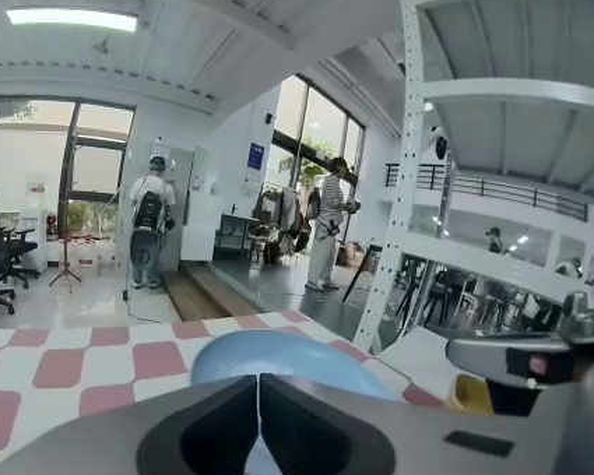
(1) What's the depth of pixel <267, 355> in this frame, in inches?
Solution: Roughly 11.1 in from the viewpoint.
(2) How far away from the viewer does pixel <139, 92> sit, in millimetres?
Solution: Approximately 2286 mm.
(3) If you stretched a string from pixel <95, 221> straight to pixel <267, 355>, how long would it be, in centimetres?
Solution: Roughly 361.6 cm.
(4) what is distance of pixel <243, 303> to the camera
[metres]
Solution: 1.883 m.
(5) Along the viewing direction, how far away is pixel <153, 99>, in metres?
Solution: Looks like 2.484 m.
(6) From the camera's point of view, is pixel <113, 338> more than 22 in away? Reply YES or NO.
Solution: NO
